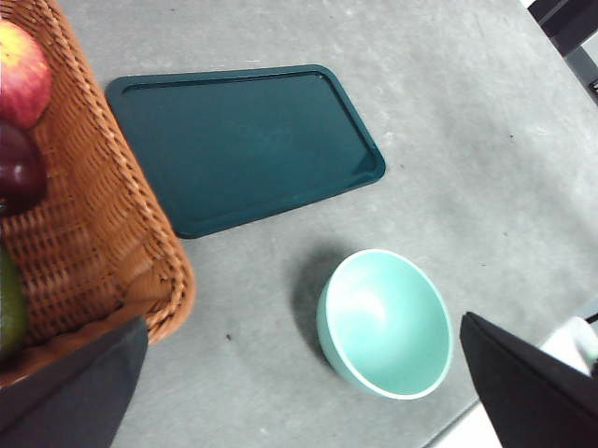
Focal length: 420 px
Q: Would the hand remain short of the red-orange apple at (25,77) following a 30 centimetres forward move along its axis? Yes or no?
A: no
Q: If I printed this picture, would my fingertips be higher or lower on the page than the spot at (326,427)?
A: higher
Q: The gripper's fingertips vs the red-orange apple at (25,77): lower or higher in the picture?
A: lower
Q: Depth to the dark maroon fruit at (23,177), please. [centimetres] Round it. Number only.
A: 26
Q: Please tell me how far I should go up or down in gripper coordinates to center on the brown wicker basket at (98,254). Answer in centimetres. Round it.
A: 6 down
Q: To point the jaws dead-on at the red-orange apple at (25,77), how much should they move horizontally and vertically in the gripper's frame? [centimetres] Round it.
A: 18 to the left, 6 up
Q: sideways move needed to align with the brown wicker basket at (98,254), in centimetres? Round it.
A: 15 to the left
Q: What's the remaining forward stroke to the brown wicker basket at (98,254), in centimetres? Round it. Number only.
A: 17
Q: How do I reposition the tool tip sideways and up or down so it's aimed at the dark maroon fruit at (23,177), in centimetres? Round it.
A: 18 to the left, 1 up
